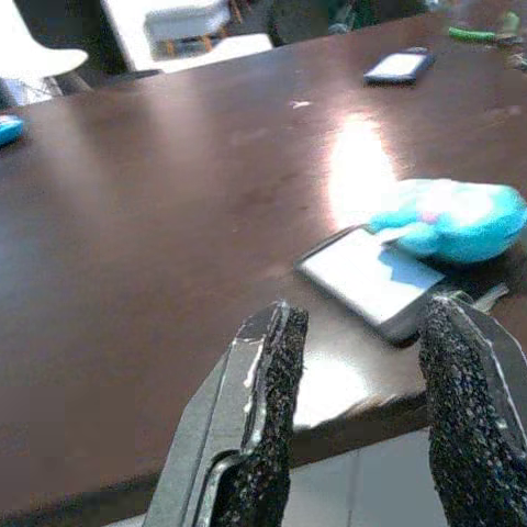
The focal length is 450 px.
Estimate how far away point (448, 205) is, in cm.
27.6
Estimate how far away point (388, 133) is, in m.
0.469
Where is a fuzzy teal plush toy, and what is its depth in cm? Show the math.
Position in the image: (456, 222)
Endpoints: (377, 213), (522, 228)
Size in pixels = √((522 − 377)² + (228 − 213)²) = 146 px
True size ≈ 9.3 cm
Depth = focal length × true size ÷ size in pixels = 450 × 9.3 ÷ 146 = 28.7 cm
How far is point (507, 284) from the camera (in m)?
0.262
